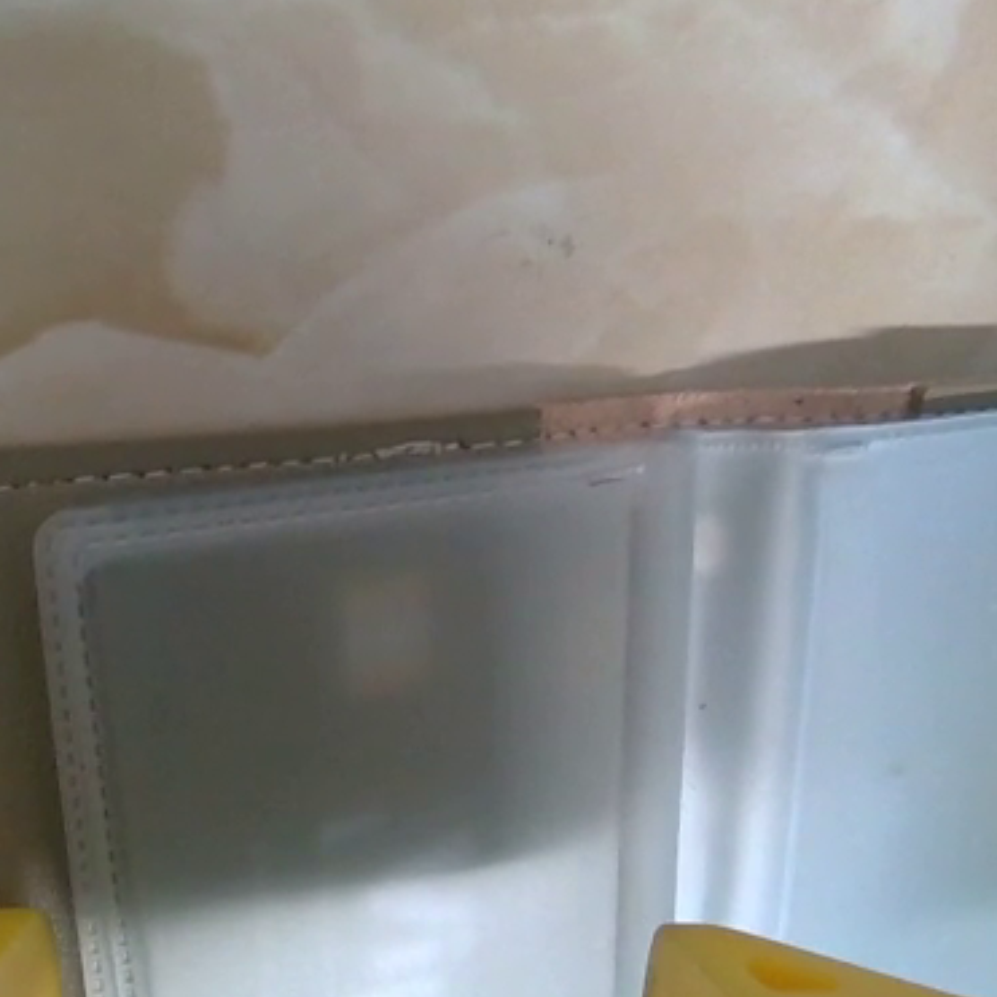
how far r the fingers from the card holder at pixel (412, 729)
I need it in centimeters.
2.3

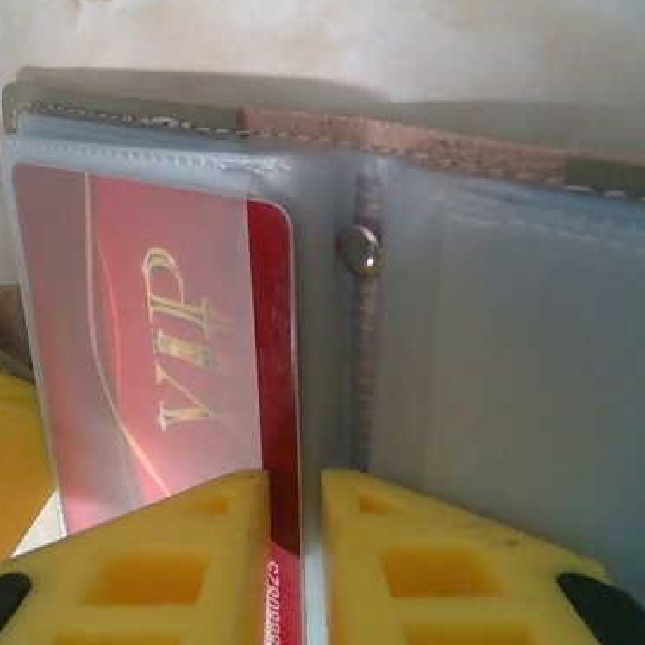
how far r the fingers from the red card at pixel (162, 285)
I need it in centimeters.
3.5

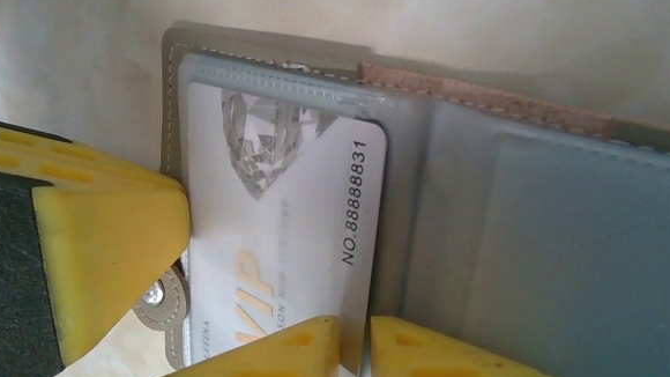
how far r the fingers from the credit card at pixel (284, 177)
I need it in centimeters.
3.6

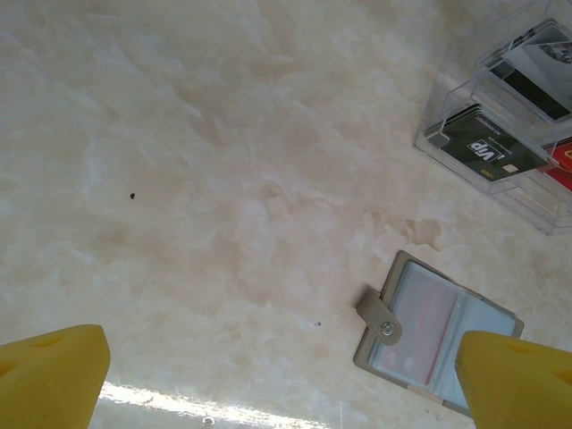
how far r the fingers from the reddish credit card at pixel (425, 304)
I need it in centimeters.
24.7

